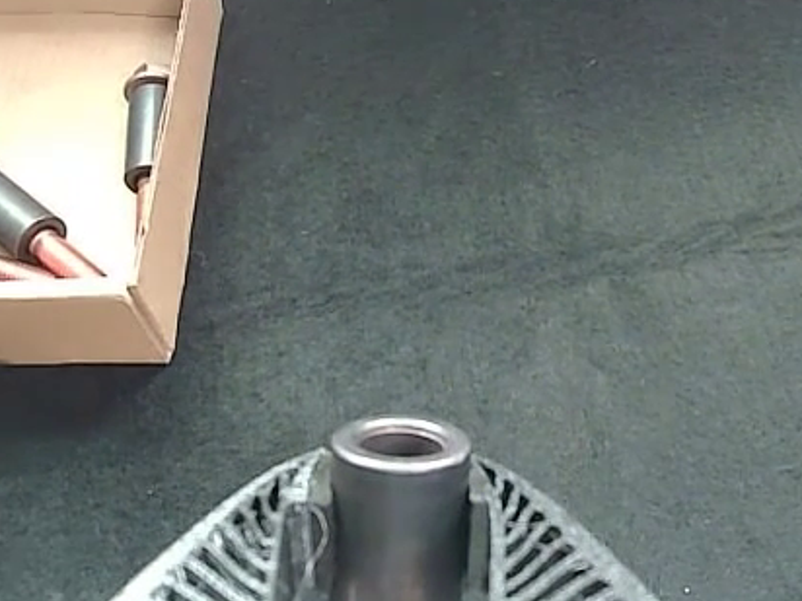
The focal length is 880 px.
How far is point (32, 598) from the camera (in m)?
0.238
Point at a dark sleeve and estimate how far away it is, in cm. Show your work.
Position in the image: (398, 580)
Edges: (333, 563), (466, 563)
Size in pixels = 466 − 333 = 133 px
Actual size ≈ 1.8 cm
Distance = focal length × actual size ÷ size in pixels = 880 × 1.8 ÷ 133 = 11.9 cm
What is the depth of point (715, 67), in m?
0.322
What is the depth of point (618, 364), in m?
0.265
